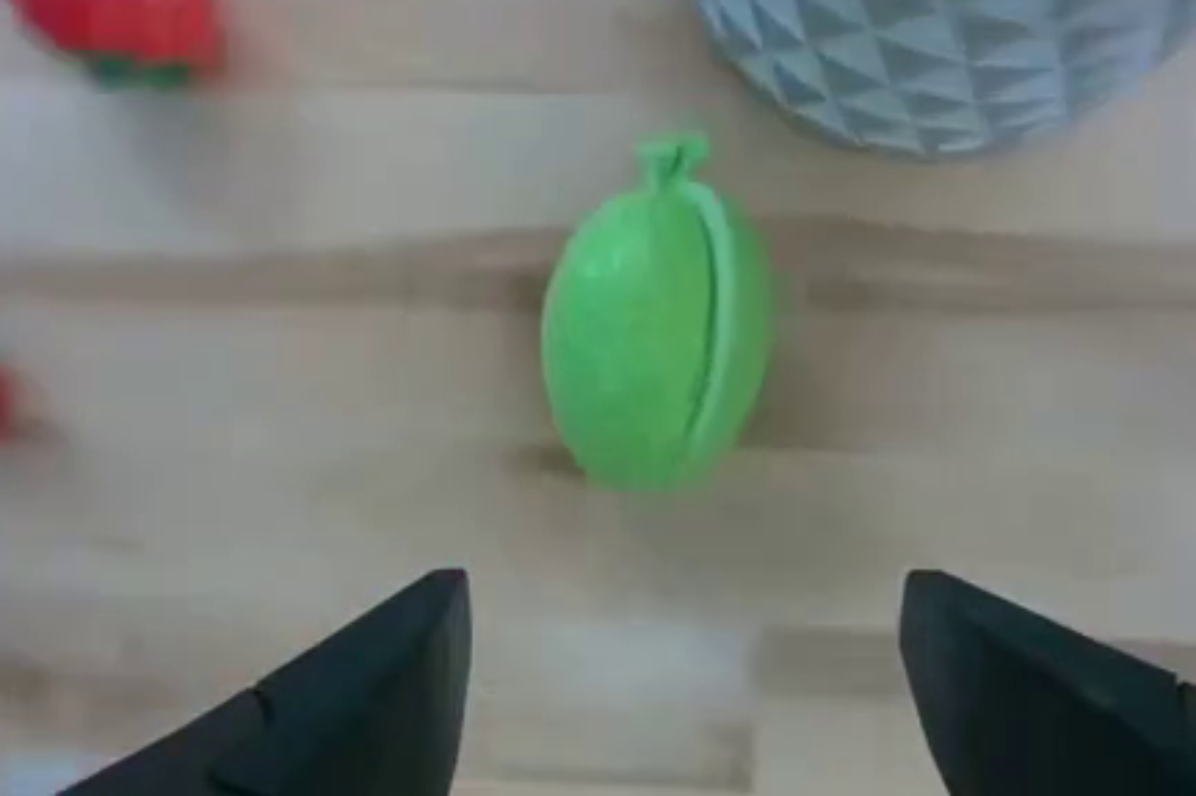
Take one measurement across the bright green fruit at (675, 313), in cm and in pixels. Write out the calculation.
Physical size ≈ 5.0 cm
Edges: (542, 313), (772, 313)
Size in pixels = 772 - 542 = 230 px
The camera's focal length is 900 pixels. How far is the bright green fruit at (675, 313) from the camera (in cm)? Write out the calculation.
Depth = focal length × physical size / size in pixels = 900 × 5.0 / 230 = 19.6 cm
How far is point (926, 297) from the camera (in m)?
0.23
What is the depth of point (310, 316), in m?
0.24
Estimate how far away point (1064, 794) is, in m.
0.07
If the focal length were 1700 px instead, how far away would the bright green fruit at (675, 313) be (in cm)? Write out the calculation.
Depth = focal length × physical size / size in pixels = 1700 × 5.0 / 230 = 37.0 cm
